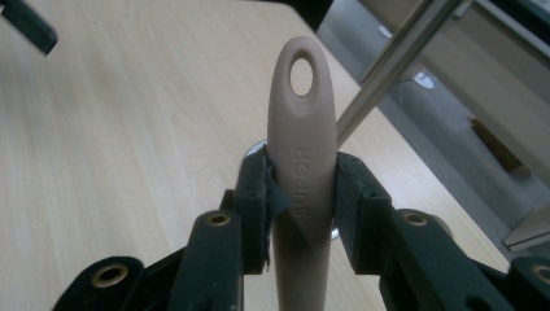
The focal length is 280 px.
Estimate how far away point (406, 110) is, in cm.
176.0
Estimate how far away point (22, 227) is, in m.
0.225
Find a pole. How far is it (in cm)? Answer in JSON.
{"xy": [389, 64], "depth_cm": 19.4}
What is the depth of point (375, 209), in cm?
7.3
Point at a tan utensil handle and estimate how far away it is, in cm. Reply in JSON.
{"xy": [302, 130], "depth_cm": 9.3}
